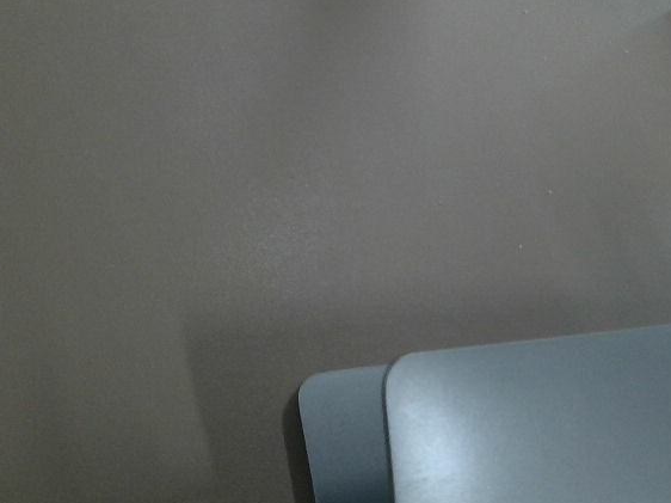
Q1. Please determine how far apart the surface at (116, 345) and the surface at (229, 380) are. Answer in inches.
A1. around 1.6 inches

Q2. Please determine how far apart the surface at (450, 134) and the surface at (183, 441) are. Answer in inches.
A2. around 8.3 inches

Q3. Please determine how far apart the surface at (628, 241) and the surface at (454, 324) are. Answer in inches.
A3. around 5.9 inches

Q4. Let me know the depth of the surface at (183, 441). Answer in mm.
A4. around 183 millimetres

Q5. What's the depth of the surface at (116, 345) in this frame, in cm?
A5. around 18.7 centimetres

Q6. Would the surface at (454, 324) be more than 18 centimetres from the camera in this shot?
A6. yes

